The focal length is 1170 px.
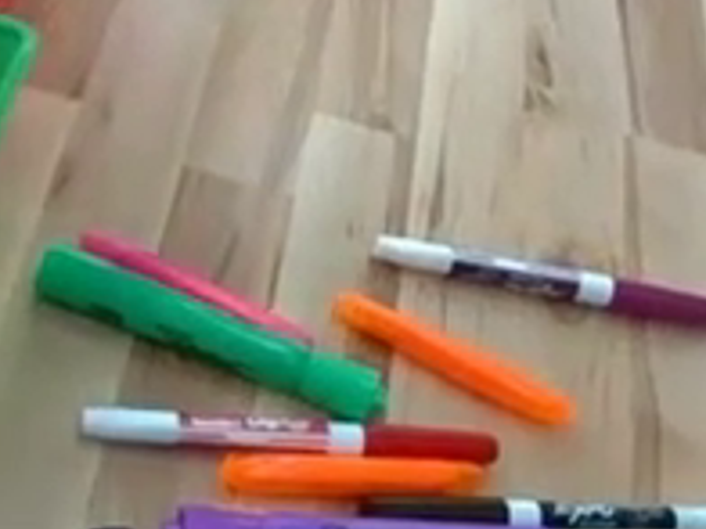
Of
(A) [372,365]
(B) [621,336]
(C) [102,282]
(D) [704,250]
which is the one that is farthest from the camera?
(D) [704,250]

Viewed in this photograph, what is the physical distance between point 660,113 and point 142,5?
0.764ft

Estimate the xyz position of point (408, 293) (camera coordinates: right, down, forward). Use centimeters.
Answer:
(1.9, 1.1, 43.8)

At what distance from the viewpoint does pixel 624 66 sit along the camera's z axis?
1.861 ft

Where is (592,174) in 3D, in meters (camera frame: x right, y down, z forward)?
(0.096, -0.036, 0.512)

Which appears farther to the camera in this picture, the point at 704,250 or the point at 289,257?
the point at 704,250

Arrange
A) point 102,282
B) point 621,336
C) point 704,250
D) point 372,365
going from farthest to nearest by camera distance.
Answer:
point 704,250, point 621,336, point 372,365, point 102,282

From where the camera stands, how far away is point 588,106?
21.34 inches

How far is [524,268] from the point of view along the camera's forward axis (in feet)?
1.479

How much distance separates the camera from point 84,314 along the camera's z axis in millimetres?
387

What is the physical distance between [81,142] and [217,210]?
0.192 ft

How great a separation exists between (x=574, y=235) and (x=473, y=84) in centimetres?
8.6

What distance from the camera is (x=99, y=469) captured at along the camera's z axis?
0.352m

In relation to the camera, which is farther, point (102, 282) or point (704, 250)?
point (704, 250)

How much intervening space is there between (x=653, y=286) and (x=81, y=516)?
9.83 inches

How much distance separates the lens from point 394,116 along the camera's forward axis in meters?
0.499

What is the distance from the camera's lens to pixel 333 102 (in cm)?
49.3

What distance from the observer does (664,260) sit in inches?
19.35

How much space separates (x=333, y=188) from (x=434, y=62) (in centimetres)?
9.8

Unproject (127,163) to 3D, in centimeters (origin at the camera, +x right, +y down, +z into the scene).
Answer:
(-8.6, -3.8, 43.8)

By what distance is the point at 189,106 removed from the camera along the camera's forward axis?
1.532 ft

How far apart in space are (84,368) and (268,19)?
0.204 metres
